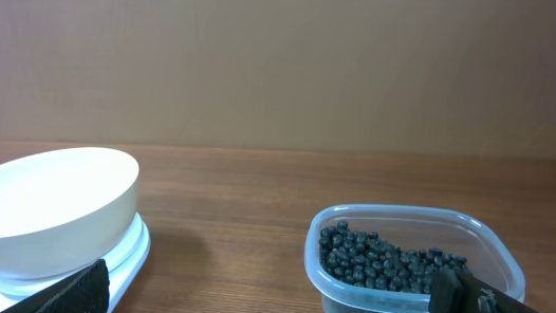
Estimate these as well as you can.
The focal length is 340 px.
> Checking: how far is pixel (408, 190) from my camera right now?
about 49.8 cm
> How far back from the lens is pixel (162, 194)?
about 49.9 cm
> Camera-to-pixel (449, 176) range?
about 53.6 cm
> Pixel (59, 309) vs pixel (271, 90): is the first one nearer the camera?
yes
